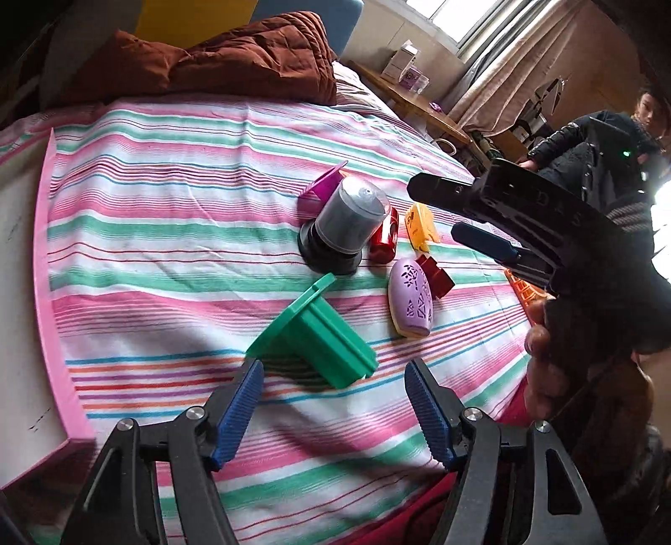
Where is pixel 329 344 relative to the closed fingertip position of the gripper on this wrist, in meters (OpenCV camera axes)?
(-0.002, -0.008, 0.003)

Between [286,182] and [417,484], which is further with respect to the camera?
[286,182]

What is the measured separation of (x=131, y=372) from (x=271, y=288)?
107mm

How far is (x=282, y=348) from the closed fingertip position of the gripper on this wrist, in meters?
0.034

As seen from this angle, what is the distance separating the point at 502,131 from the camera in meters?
1.204

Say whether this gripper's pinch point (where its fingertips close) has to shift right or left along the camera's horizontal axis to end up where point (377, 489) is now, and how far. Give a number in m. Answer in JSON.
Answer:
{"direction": "right", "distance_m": 0.029}

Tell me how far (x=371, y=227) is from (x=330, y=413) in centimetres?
12.4

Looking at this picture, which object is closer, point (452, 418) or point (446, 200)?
point (452, 418)

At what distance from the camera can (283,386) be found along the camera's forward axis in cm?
13.6

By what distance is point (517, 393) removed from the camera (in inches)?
9.12

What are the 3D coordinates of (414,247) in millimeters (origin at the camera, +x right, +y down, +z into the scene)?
(90, -50, 275)

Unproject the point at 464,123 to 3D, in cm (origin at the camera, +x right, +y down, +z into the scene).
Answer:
(79.5, -103.1, 116.4)

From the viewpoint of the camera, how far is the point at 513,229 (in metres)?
0.092

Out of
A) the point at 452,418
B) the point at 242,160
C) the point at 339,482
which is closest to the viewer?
the point at 452,418

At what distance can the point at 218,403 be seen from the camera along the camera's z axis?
0.261ft

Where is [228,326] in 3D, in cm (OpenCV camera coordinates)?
(-6.2, 2.0, 14.3)

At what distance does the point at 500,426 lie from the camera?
6.4cm

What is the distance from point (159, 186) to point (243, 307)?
13.1 centimetres

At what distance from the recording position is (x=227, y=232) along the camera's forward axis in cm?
17.7

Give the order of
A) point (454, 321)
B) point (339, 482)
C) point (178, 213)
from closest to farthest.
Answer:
point (339, 482) < point (178, 213) < point (454, 321)

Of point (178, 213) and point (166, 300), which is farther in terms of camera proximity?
point (178, 213)

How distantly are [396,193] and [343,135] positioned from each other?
0.130 meters

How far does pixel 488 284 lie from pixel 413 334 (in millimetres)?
215

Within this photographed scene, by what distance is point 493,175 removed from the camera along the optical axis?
0.247ft

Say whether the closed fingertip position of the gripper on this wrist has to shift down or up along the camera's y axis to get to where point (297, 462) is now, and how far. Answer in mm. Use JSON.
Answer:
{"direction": "down", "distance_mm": 61}

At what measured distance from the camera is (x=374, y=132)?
0.396 meters

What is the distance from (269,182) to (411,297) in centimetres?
16.4
